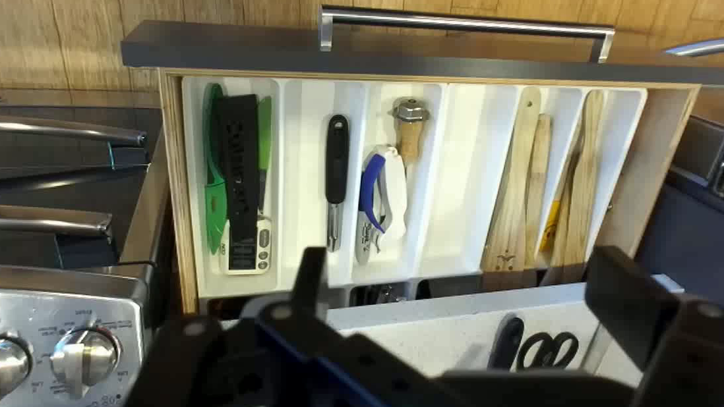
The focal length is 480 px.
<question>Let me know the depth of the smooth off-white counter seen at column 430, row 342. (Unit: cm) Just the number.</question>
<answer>64.2</answer>
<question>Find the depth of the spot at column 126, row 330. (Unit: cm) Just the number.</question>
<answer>45.4</answer>
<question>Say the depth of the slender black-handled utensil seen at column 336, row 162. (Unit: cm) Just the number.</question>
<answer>59.3</answer>
